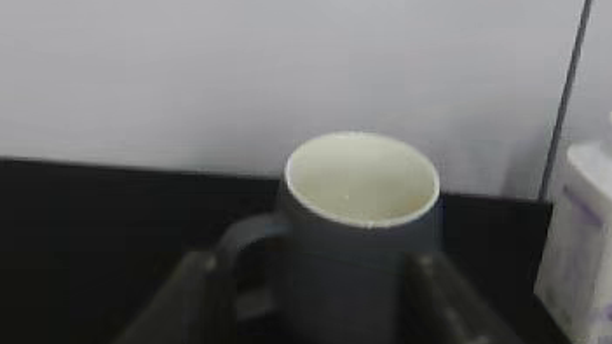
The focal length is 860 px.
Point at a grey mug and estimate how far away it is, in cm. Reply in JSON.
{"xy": [351, 255], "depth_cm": 39.6}
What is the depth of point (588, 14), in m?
0.507
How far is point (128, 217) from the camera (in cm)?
51.0
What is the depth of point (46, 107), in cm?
54.5
